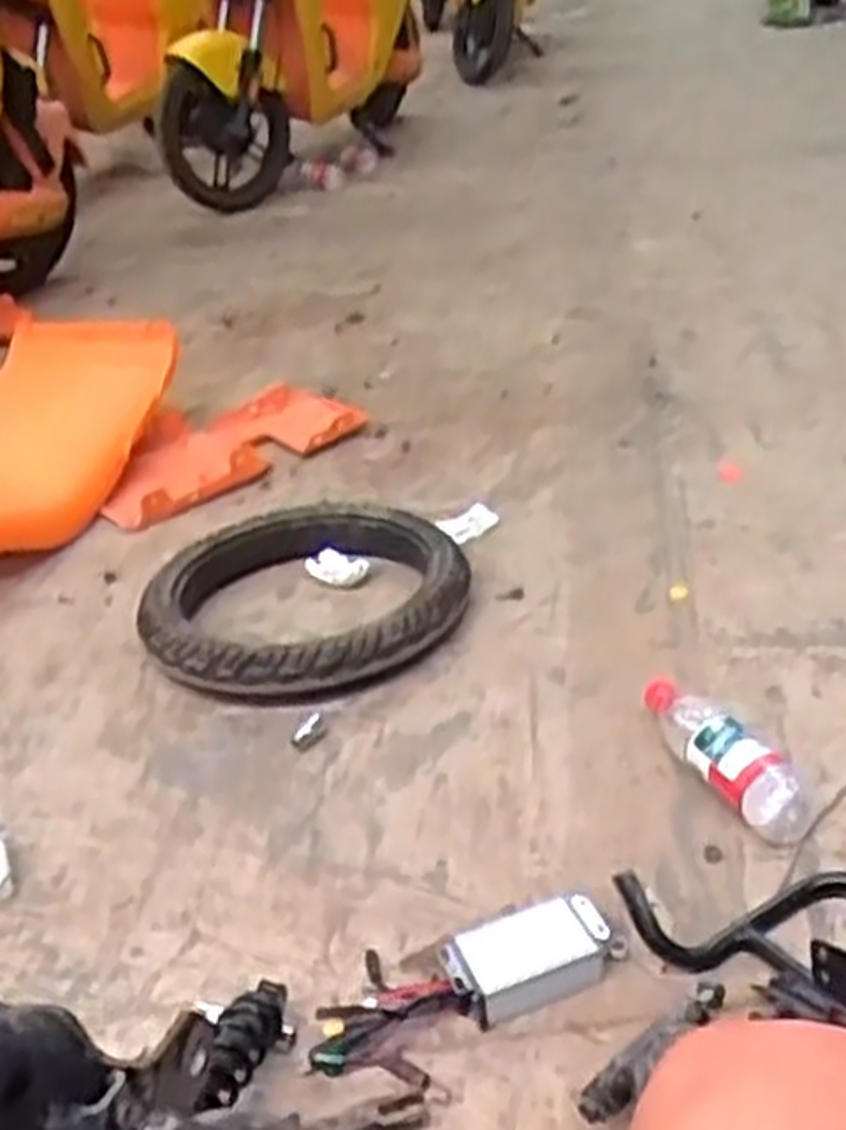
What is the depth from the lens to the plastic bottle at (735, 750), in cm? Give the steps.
Edges: (650, 679), (802, 828)
Real size parallel to the image plane ≈ 20.1 cm
Size in the image = √((802 − 650)² + (828 − 679)²) = 213 px
Focal length ≈ 1240 px
Depth = focal length × real size ÷ size in the image = 1240 × 20.1 ÷ 213 = 117.0 cm
